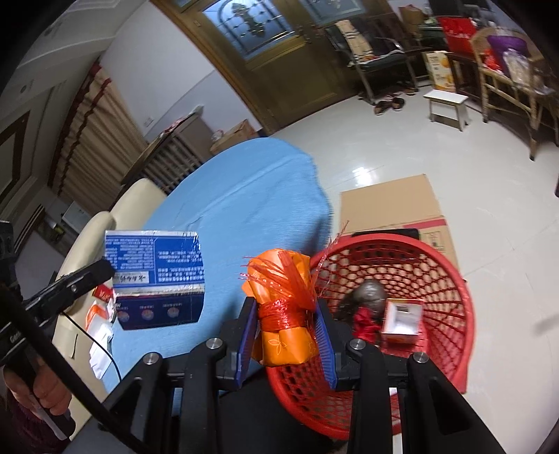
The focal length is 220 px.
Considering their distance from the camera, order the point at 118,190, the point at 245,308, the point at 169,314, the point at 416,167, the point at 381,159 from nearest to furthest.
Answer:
1. the point at 245,308
2. the point at 169,314
3. the point at 416,167
4. the point at 381,159
5. the point at 118,190

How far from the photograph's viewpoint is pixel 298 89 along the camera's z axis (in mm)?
2015

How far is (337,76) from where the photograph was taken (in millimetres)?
1853

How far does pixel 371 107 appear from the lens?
1622mm

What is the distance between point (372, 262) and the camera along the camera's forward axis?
27.4 cm

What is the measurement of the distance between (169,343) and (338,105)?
2598 millimetres

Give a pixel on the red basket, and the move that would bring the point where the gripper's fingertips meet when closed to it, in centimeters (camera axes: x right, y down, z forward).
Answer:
[436,265], offset (17.9, -1.4, 7.6)

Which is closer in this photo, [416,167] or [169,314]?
[169,314]

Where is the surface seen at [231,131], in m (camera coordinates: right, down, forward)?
(-0.583, -1.303, 2.148)

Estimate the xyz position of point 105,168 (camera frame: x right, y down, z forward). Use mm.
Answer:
(-2860, -1258, 2409)

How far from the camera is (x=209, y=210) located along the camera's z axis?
45.3cm

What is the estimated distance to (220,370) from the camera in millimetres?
67

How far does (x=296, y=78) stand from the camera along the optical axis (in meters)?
1.896

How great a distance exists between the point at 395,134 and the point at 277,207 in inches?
55.83

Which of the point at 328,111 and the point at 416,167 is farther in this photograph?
the point at 328,111

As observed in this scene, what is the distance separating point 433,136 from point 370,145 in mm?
465

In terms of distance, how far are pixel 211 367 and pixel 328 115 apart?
2.449 metres

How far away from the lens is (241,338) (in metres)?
0.083
